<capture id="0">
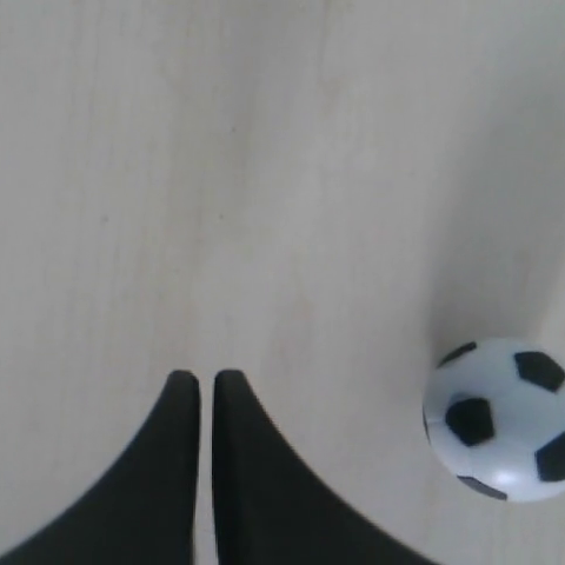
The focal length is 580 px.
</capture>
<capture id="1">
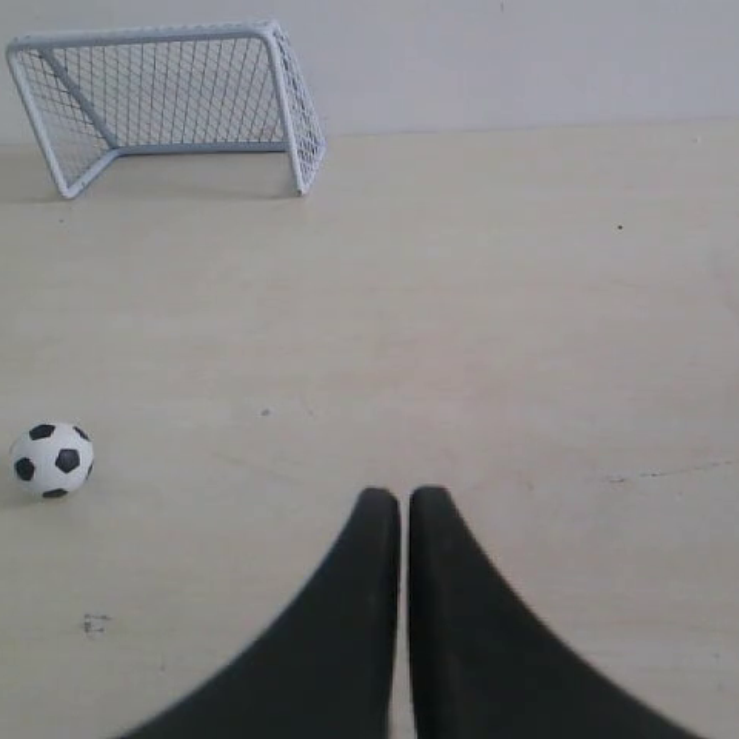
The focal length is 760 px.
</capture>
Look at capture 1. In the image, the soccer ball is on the left.
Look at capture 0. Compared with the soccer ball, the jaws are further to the left in the image.
